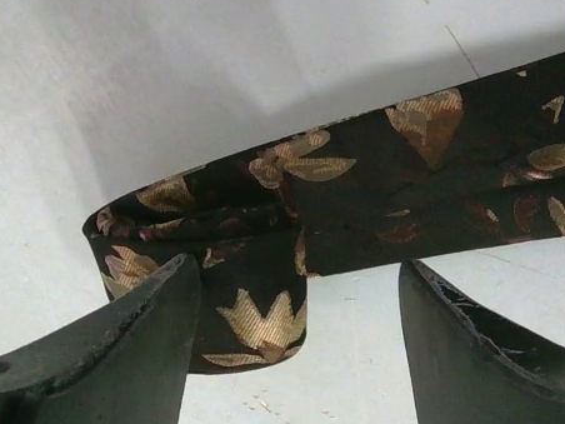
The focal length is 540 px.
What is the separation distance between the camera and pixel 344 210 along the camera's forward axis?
17.1cm

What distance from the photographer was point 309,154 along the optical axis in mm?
169

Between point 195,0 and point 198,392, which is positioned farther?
point 198,392

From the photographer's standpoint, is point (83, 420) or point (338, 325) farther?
point (338, 325)

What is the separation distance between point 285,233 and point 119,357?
79 millimetres

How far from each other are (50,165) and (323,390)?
13.4 cm

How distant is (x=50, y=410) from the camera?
64 mm

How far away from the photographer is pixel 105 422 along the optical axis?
0.268 ft

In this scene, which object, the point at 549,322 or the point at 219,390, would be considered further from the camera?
the point at 219,390

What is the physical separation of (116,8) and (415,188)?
11.3cm

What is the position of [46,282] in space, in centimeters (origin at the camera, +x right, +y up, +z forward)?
(-9.5, -2.8, 22.0)

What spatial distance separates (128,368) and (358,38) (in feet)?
0.390

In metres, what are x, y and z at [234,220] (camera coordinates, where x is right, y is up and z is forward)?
(-0.015, -0.003, 0.168)

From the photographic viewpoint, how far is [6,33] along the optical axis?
7.44 inches

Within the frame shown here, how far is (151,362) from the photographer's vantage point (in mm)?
104

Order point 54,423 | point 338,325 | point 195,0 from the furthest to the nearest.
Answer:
point 338,325 → point 195,0 → point 54,423

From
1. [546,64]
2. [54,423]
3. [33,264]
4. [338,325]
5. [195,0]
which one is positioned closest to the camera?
[54,423]

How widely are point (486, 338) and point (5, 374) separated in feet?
0.236

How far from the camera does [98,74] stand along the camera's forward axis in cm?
18.7

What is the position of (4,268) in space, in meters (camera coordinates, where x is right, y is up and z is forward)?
(-0.113, -0.023, 0.222)

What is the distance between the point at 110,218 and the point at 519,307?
0.141 m

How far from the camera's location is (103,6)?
179 millimetres

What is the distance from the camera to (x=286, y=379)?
0.210 m
